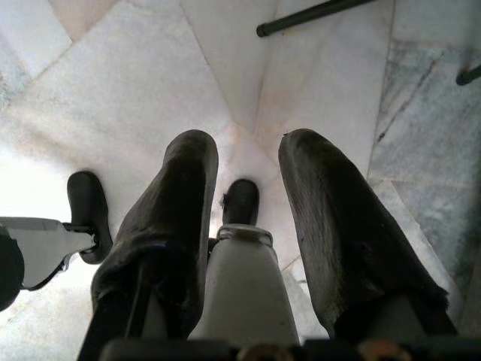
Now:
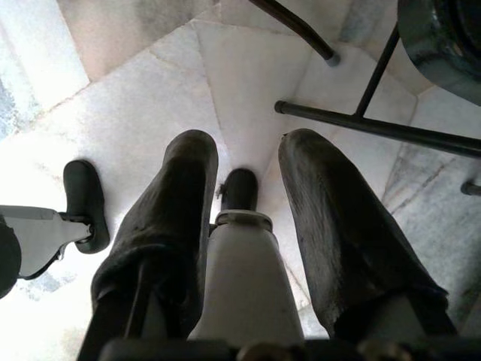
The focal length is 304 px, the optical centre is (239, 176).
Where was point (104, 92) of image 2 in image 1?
[88, 49]
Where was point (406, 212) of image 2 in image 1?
[406, 115]
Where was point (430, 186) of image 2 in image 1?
[425, 84]
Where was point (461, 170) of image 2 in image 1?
[452, 62]
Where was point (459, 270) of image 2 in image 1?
[473, 164]
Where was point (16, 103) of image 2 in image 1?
[3, 76]
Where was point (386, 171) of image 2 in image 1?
[379, 77]
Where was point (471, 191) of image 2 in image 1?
[469, 77]
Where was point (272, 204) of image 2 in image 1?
[273, 129]
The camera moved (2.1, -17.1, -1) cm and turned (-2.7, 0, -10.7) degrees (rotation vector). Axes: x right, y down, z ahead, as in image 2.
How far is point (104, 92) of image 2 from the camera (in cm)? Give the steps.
In image 1: (88, 49)
Lens distortion: small
Without the rotation = (88, 49) rotated by (2.7, 0, 10.7) degrees = (113, 5)
Disparity in y = 5 - 92 = -87 px
Pixels from centre = 5 - 176 = -171 px
Depth = (focal length · move down - pixels from centre · move ahead) / disparity = (304 · (-17.1) - (-171) · (-1)) / (-87) = (-5198.4 - 171) / (-87) = -5369.4 / (-87) = 61.7 cm
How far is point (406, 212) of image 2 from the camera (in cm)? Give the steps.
In image 1: (406, 115)
Lens distortion: small
Without the rotation = (406, 115) rotated by (2.7, 0, 10.7) degrees = (417, 133)
Disparity in y = 133 - 212 = -79 px
Pixels from centre = 133 - 176 = -43 px
Depth = (focal length · move down - pixels from centre · move ahead) / disparity = (304 · (-17.1) - (-43) · (-1)) / (-79) = (-5198.4 - 43) / (-79) = -5241.4 / (-79) = 66.3 cm
